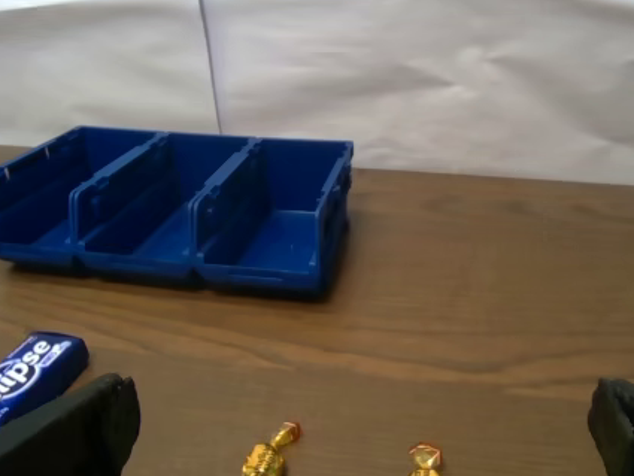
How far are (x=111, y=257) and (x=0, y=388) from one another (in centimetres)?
12.5

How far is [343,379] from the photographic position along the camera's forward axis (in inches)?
12.82

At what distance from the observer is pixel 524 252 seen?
0.442 meters

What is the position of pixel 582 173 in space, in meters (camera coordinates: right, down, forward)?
(0.320, -0.077, 0.556)

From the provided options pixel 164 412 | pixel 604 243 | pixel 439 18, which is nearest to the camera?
pixel 164 412

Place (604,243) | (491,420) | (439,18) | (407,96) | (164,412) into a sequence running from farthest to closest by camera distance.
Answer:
(407,96)
(439,18)
(604,243)
(164,412)
(491,420)

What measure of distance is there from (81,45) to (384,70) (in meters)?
0.373

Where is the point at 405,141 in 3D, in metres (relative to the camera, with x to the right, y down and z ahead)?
(0.107, -0.117, 0.580)

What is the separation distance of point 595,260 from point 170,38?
521 mm

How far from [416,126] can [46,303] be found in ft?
1.342

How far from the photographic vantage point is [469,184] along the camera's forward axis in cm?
57.1

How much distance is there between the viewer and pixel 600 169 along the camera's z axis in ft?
1.797

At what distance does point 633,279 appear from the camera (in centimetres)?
39.8

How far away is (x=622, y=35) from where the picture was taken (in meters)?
0.470

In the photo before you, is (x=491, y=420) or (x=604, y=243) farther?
(x=604, y=243)

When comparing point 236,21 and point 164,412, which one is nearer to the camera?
point 164,412

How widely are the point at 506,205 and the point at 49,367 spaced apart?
441 millimetres

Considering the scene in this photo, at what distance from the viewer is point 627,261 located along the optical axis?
1.385 feet

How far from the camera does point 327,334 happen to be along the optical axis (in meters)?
0.365

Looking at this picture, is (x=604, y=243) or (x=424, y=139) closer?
(x=604, y=243)

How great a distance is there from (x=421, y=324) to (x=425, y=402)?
7.4 centimetres

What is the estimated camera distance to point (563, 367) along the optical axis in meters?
0.321

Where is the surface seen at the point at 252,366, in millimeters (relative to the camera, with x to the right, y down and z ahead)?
(-43, 88, 341)
